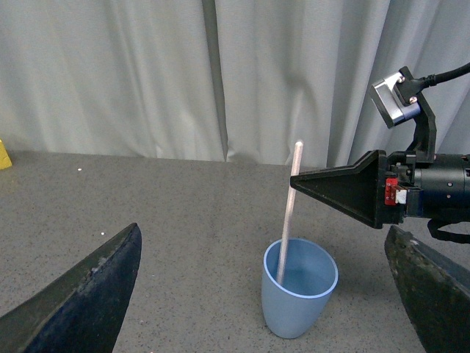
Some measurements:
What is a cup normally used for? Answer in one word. Drinking
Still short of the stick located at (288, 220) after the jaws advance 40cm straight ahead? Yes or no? no
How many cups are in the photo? One
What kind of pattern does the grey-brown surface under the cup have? Fine speckles
